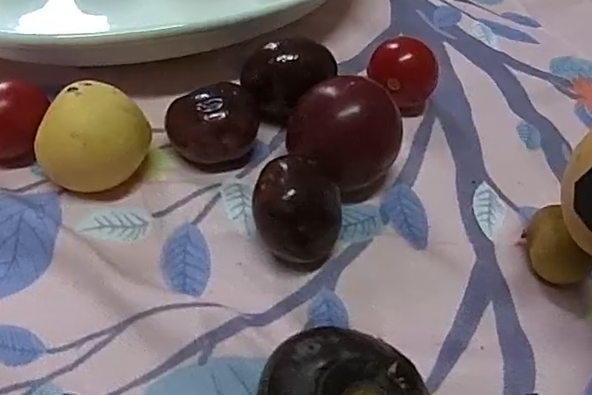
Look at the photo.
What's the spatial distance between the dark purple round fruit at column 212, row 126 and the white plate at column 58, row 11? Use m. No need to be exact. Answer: 0.13 m
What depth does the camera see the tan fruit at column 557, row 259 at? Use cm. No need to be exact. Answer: 17 cm
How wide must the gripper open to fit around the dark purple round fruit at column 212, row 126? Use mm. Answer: 32 mm
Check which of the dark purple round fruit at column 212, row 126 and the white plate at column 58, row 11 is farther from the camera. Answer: the white plate
